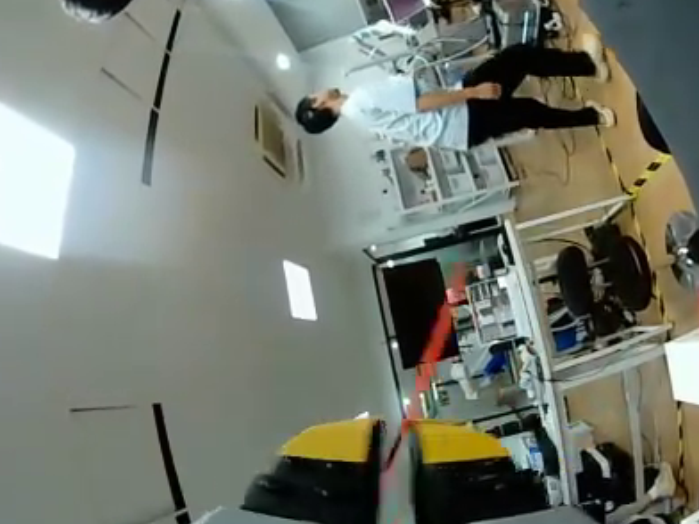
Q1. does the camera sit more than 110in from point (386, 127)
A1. no

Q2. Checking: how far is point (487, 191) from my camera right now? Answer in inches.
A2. It's roughly 167.6in from the lens.

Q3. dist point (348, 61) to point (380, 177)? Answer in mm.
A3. They're about 2018mm apart.

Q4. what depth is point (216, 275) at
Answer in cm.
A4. Maybe 258.4cm.

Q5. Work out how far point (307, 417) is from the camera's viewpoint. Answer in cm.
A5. Somewhere near 326.8cm.

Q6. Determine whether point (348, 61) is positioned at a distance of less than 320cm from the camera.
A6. no

